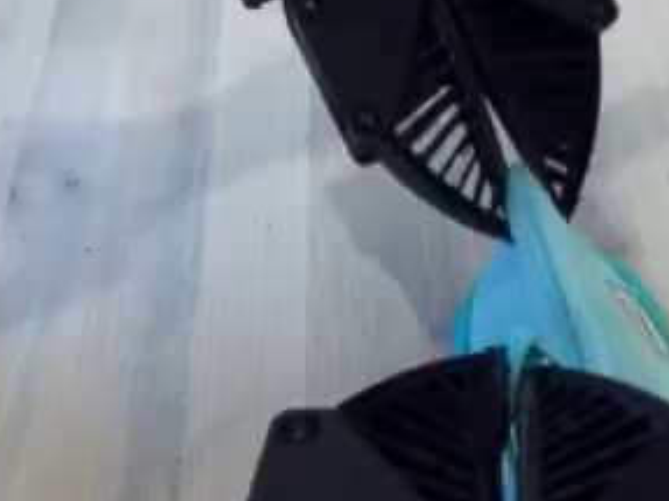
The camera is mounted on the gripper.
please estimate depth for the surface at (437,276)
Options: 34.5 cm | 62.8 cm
34.5 cm
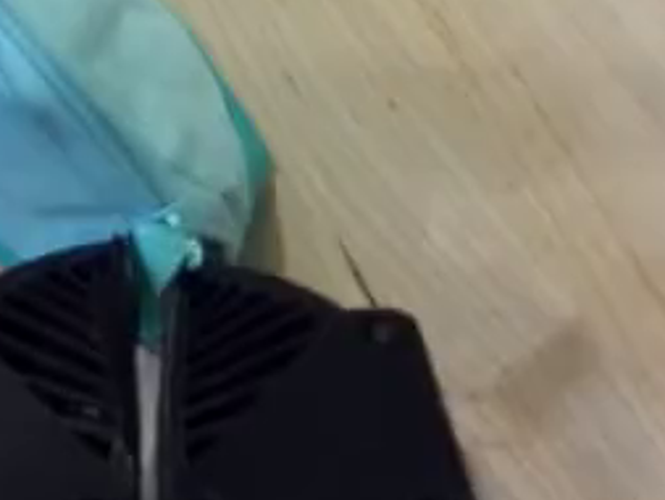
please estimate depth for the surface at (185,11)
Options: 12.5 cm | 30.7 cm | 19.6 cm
30.7 cm
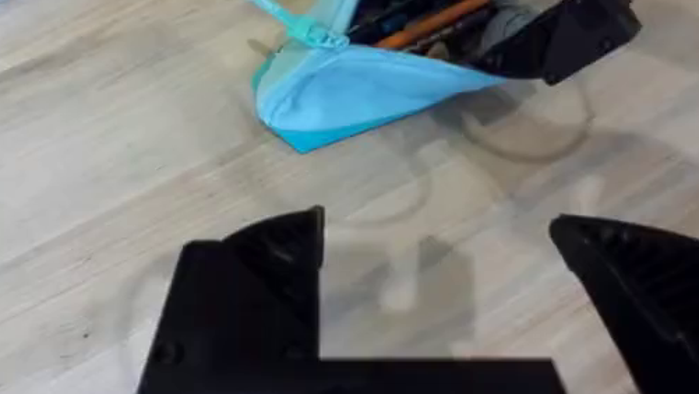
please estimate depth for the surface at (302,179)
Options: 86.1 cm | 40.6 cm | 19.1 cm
40.6 cm
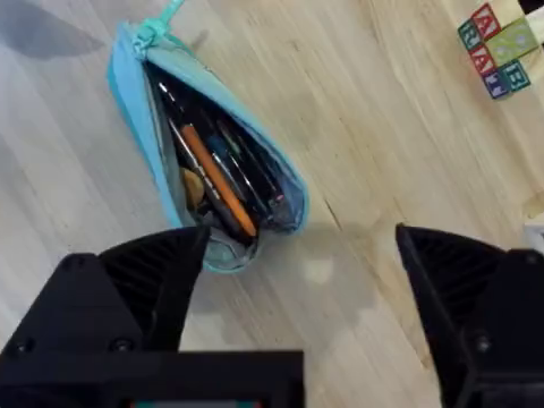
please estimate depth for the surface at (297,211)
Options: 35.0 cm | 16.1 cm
35.0 cm
